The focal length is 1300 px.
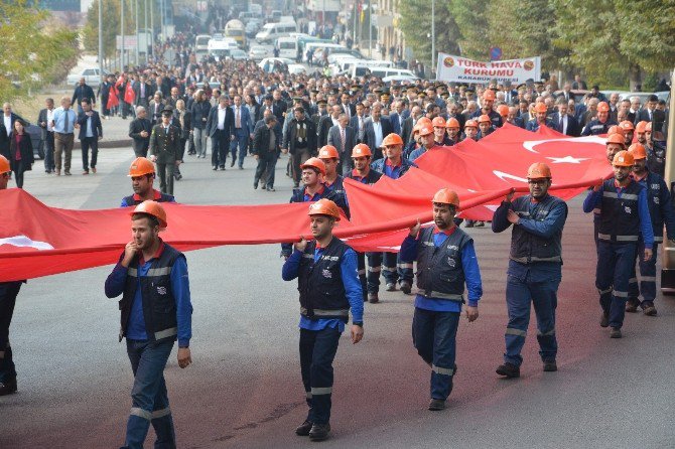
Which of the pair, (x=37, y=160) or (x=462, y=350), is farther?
(x=37, y=160)

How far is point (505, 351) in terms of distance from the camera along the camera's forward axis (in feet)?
43.7

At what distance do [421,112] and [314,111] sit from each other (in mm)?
8690

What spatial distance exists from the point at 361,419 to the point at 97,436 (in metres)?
2.17

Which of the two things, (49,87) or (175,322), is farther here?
(49,87)

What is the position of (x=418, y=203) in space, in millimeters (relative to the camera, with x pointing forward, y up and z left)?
(13492, 214, -839)

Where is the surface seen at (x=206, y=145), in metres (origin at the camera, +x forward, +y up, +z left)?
(36.09, 2.19, 3.64)

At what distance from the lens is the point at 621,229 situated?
14062 mm

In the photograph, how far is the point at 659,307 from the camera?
1566 cm

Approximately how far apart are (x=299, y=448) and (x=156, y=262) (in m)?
1.86

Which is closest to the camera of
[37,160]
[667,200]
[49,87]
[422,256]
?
[422,256]

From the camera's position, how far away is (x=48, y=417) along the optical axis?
10.9 meters

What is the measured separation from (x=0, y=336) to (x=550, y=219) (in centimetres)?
512

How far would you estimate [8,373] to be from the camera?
11617 millimetres

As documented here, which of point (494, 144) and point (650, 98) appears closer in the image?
point (494, 144)

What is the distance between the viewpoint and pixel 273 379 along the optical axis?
40.0 feet

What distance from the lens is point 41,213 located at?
11641mm

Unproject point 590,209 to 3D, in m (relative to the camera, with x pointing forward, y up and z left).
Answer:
(14.39, 0.16, -2.80)

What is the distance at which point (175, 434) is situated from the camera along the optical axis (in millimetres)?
10484

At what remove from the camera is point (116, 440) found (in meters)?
10.3

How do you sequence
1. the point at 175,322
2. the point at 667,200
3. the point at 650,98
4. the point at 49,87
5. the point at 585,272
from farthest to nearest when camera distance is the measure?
1. the point at 49,87
2. the point at 650,98
3. the point at 585,272
4. the point at 667,200
5. the point at 175,322

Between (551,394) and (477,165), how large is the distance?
6.16 meters

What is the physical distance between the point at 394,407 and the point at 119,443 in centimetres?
242
